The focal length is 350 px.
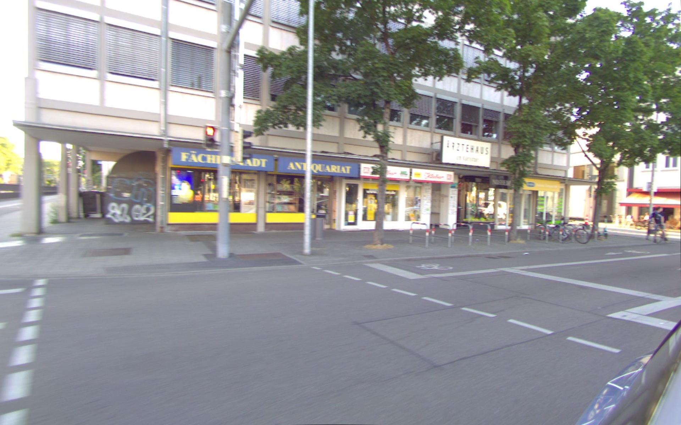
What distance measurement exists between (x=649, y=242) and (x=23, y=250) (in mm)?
24280

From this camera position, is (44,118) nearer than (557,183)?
Yes

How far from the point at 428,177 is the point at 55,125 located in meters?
13.6

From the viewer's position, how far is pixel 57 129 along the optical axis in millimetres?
9552

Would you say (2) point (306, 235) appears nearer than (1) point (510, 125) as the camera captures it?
Yes

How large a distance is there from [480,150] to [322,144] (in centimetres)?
801

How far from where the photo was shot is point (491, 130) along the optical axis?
23.6m

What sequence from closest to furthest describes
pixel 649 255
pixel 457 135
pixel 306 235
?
pixel 306 235 < pixel 649 255 < pixel 457 135

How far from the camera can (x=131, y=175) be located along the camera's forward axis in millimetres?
14759

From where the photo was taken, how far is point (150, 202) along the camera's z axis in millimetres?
15142

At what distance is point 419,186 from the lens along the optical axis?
61.2ft

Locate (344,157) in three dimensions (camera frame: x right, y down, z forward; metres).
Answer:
(0.36, -1.94, 13.84)

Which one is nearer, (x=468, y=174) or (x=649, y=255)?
(x=649, y=255)

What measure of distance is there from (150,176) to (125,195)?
1216 mm

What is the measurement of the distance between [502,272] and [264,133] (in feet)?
32.5

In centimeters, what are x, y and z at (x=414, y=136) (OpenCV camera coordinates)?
(394, -348, 1768)

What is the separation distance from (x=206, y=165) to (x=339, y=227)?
6545 millimetres

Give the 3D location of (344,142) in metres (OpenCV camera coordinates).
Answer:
(0.40, -2.83, 15.80)

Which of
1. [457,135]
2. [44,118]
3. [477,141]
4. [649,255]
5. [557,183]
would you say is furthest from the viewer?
[557,183]

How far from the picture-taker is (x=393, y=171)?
15.2 m

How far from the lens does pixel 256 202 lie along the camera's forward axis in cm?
1402

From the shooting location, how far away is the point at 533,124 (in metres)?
13.7

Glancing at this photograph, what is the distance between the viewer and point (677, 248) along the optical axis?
1511 centimetres
